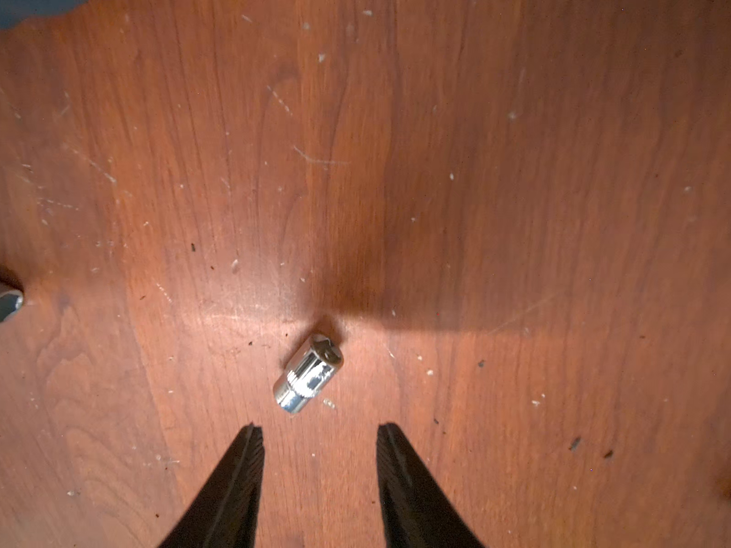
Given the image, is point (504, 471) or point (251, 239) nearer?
point (251, 239)

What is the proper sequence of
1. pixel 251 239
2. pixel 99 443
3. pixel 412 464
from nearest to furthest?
1. pixel 412 464
2. pixel 251 239
3. pixel 99 443

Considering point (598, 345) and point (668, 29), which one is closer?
point (668, 29)

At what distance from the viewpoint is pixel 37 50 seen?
0.089 meters

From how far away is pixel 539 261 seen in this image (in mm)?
120

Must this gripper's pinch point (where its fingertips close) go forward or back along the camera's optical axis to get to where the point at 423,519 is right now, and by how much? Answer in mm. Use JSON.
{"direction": "back", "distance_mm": 26}

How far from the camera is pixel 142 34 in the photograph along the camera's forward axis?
0.089 m

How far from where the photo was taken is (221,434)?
0.474 feet

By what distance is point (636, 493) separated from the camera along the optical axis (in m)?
0.160

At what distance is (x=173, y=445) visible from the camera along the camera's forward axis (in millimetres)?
147

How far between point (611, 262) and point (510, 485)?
106 millimetres

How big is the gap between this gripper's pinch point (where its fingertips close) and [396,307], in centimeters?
5.3

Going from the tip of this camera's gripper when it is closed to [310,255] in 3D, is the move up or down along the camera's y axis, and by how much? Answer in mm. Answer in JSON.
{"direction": "up", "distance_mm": 56}

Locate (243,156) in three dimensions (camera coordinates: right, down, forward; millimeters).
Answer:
(-43, -38, 103)

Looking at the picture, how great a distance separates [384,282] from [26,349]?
6.75 inches

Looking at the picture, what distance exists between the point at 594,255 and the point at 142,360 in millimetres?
188

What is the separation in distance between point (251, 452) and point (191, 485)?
0.118 m

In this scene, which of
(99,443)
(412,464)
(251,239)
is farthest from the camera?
(99,443)

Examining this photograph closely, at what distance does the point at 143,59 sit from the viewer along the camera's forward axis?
0.092 metres

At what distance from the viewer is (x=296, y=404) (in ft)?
0.390

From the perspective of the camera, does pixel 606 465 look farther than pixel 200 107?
Yes

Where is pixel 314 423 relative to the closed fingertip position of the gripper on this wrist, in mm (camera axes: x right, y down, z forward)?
(-12, 16, 48)

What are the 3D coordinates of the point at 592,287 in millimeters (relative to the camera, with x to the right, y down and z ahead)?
(81, 4, 124)

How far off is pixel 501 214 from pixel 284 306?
0.086 m

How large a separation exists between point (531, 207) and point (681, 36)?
0.055 metres

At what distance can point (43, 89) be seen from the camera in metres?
0.093

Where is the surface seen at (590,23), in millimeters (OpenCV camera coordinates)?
(63, -67, 96)
